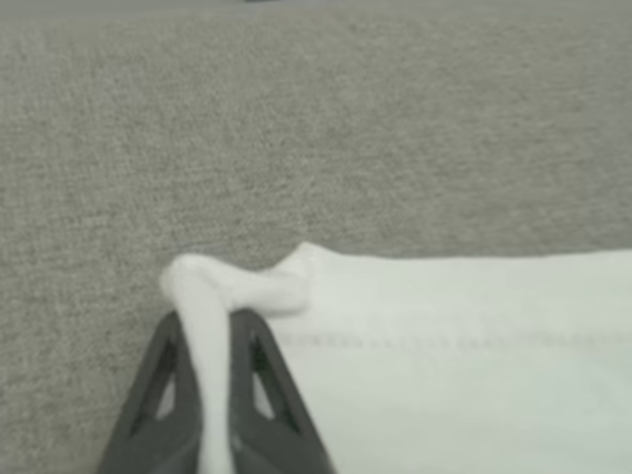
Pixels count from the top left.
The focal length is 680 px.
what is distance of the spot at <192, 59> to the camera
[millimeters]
160 millimeters
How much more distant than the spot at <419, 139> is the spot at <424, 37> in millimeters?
34 millimeters
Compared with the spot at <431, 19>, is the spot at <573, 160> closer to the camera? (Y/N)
Y
